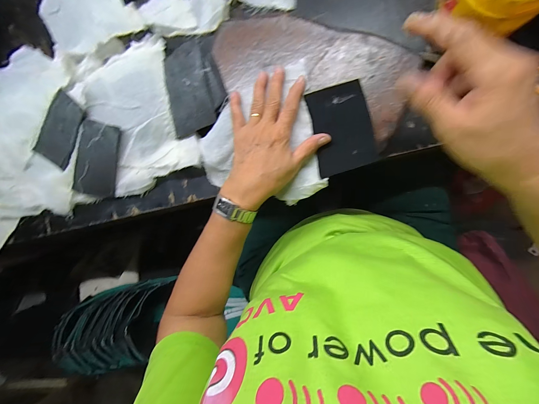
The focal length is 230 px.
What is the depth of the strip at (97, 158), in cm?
35.6
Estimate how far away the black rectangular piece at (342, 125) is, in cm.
29.7
